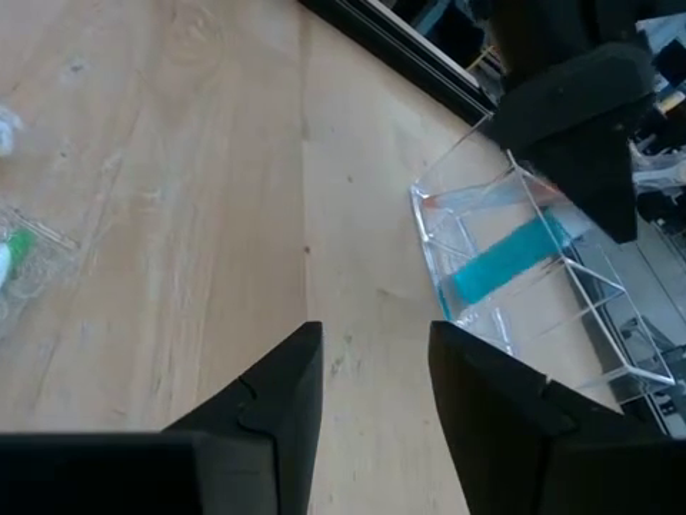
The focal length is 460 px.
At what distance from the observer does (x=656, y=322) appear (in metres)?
3.569

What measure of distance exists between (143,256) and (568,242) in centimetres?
19.6

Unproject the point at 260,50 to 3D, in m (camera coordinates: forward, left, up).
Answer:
(0.326, 0.059, 0.146)

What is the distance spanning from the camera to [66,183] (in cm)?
17.0

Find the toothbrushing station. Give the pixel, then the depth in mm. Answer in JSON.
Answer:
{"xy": [522, 265], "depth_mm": 251}

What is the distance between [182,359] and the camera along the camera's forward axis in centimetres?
16.0

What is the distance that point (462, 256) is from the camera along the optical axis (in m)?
0.338

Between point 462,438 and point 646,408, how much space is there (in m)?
0.356

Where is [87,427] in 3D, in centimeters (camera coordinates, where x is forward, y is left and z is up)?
(13.0, 7.4, -4.9)

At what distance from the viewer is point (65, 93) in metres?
0.192

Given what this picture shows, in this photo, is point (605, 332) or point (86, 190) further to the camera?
point (605, 332)

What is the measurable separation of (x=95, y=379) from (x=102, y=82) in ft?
0.469

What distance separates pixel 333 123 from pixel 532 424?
0.297m

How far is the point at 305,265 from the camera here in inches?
9.01

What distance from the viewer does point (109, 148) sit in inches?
7.55

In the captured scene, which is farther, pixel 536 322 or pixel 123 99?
pixel 536 322

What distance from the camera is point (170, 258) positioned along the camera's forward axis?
0.181 m

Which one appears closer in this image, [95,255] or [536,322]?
[95,255]
